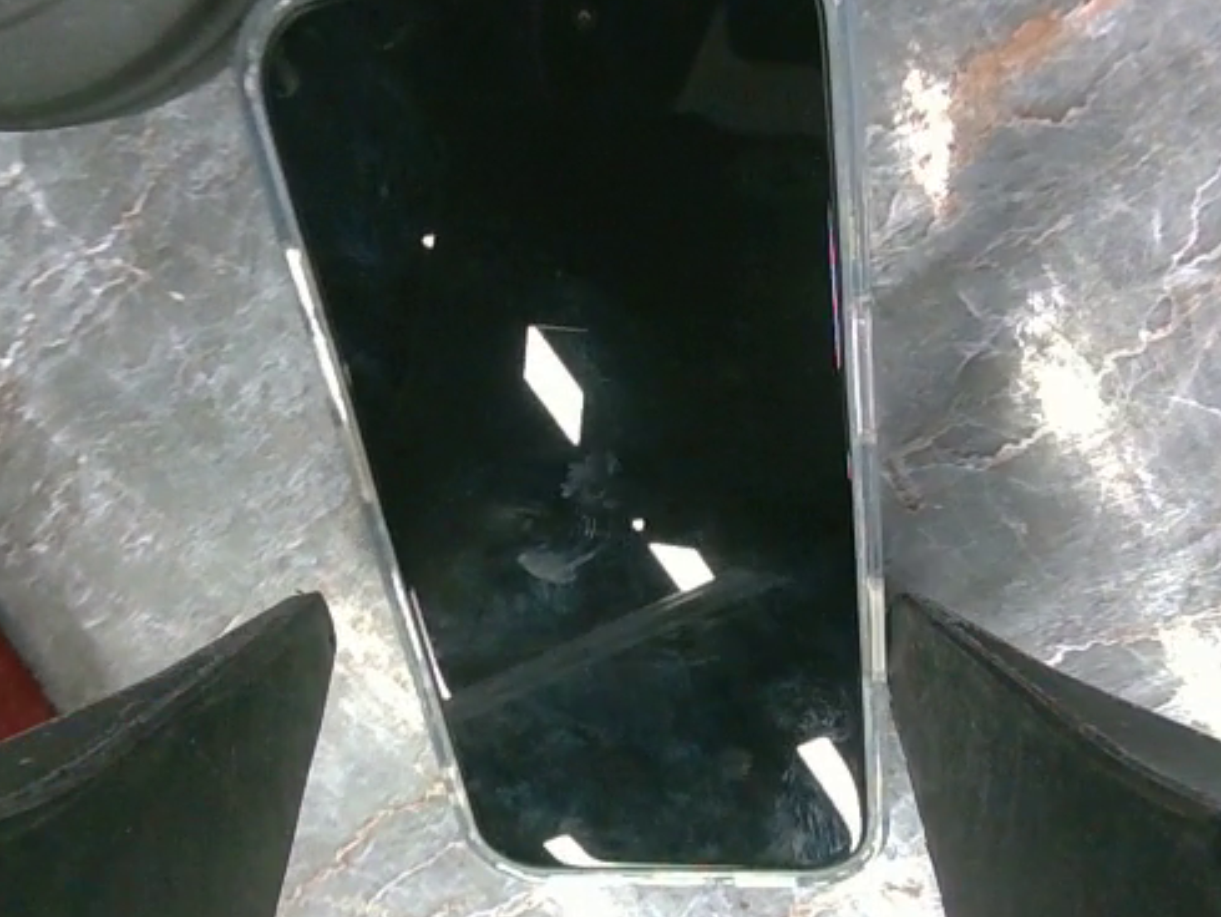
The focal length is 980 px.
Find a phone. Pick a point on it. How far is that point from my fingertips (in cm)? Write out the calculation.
Where the fingertips would meet: pixel (606, 617), depth ≈ 14.9 cm
Phone: pixel (559, 148), depth ≈ 12.1 cm
Ahead = object depth - fingertip depth = 12.1 - 14.9 = -2.8 cm
Right of the fingertips ≈ -0.5 cm
Down from the fingertips ≈ -6.2 cm
Straight-line distance = sqrt(ahead^2 + right^2 + down^2) = sqrt((-2.8)^2 + (-0.5)^2 + (-6.2)^2) = 6.8 cm
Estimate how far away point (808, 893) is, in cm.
18.5
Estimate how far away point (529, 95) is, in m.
0.12
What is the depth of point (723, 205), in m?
0.12
